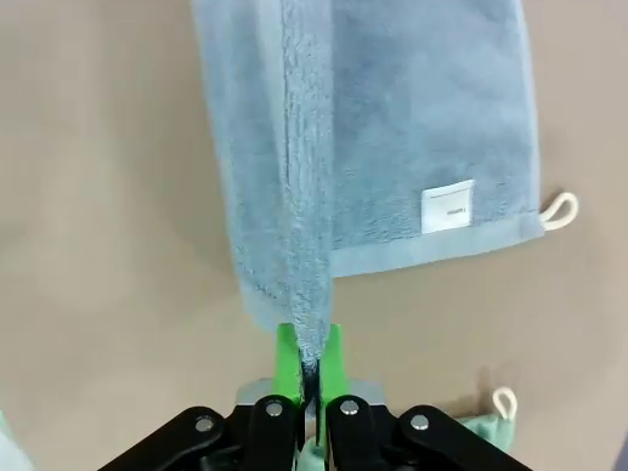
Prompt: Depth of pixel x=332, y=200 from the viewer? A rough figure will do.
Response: about 26 cm

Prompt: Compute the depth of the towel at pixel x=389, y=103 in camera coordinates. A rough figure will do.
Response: about 24 cm

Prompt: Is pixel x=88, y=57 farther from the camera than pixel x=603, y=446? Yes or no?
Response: no

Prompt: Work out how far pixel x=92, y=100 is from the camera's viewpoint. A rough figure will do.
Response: about 23 cm

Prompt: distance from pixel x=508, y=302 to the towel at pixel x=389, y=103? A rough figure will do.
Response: about 16 cm

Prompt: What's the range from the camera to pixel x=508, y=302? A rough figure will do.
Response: about 29 cm

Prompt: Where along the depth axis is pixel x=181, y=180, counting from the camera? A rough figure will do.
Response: about 25 cm

